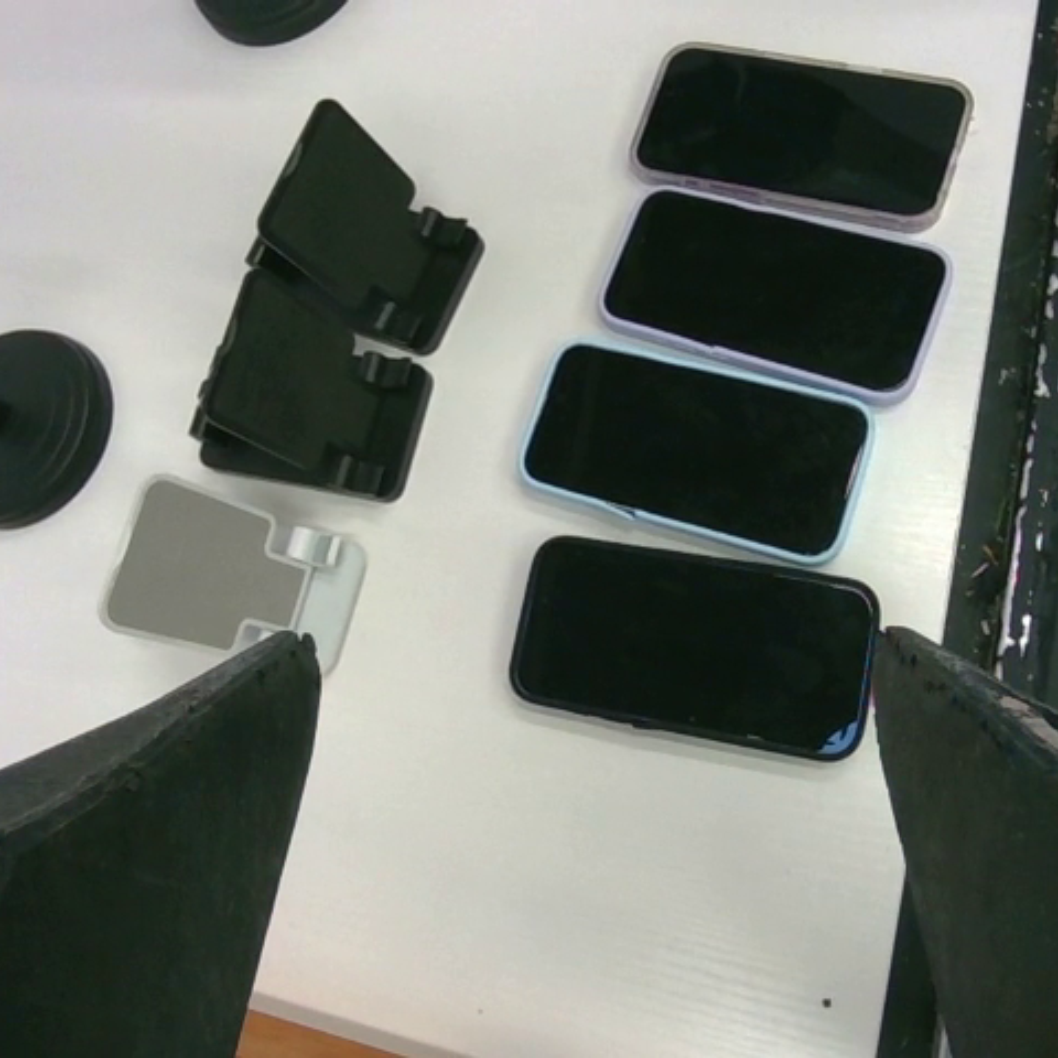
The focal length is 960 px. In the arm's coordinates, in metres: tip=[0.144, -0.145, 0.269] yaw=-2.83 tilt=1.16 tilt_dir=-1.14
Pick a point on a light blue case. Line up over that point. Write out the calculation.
Light blue case: pixel (611, 347)
Going straight down, the gripper lands at: (753, 731)
Error right in the image ≈ -0.058 m
Error up in the image ≈ 0.176 m
Image right, in the arm's axes = (cos(yaw), sin(yaw)) = (cos(-2.83), sin(-2.83)) = (-0.952, -0.307)
Image up, in the arm's axes = (-sin(yaw), cos(yaw)) = (0.307, -0.952)
Move = error right × image right + error up × image up = -0.058 × (-0.952, -0.307) + 0.176 × (0.307, -0.952) = (0.109, -0.150) m
New position = tip + move = (0.144, -0.145) + (0.109, -0.150) = (0.253, -0.295) m
Length of the move = √(0.109² + (-0.150)²) = 0.185 m
Lined up before the move (within 0.02 m)? 0.185 ≥ 0.02, so no
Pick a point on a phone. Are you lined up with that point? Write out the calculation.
Phone: pixel (688, 644)
Going straight down, the gripper lands at: (753, 731)
Error right in the image ≈ -0.026 m
Error up in the image ≈ 0.037 m
Image right, in the arm's axes = (cos(yaw), sin(yaw)) = (cos(-2.83), sin(-2.83)) = (-0.952, -0.307)
Image up, in the arm's axes = (-sin(yaw), cos(yaw)) = (0.307, -0.952)
Move = error right × image right + error up × image up = -0.026 × (-0.952, -0.307) + 0.037 × (0.307, -0.952) = (0.036, -0.027) m
New position = tip + move = (0.144, -0.145) + (0.036, -0.027) = (0.180, -0.172) m
Length of the move = √(0.036² + (-0.027)²) = 0.045 m
Lined up (within 0.02 m)? 0.045 ≥ 0.02, so no
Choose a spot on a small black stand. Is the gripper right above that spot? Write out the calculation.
Small black stand: pixel (311, 408)
Going straight down, the gripper lands at: (753, 731)
Error right in the image ≈ -0.185 m
Error up in the image ≈ 0.141 m
Image right, in the arm's axes = (cos(yaw), sin(yaw)) = (cos(-2.83), sin(-2.83)) = (-0.952, -0.307)
Image up, in the arm's axes = (-sin(yaw), cos(yaw)) = (0.307, -0.952)
Move = error right × image right + error up × image up = -0.185 × (-0.952, -0.307) + 0.141 × (0.307, -0.952) = (0.219, -0.077) m
New position = tip + move = (0.144, -0.145) + (0.219, -0.077) = (0.363, -0.222) m
Length of the move = √(0.219² + (-0.077)²) = 0.232 m
Lined up (within 0.02 m)? 0.232 ≥ 0.02, so no
